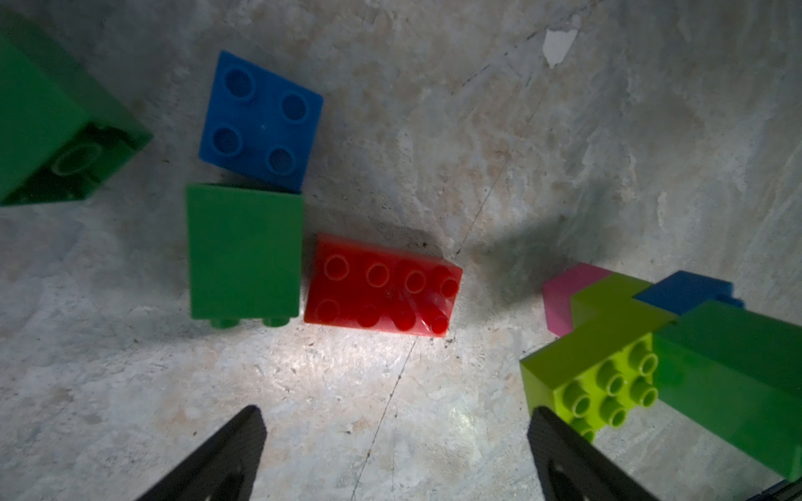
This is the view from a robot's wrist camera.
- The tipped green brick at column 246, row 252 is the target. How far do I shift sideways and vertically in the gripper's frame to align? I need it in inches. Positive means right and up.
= [-1.8, 2.0]
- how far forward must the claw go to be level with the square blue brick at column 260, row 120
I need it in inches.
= 1.4
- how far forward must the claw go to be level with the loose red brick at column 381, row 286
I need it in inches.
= 1.3
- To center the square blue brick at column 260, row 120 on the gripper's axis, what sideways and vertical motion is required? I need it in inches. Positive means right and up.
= [-1.7, 3.3]
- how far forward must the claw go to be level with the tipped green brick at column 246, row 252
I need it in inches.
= 0.6
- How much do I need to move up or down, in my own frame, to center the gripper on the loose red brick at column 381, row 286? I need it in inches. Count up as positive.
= 1.0
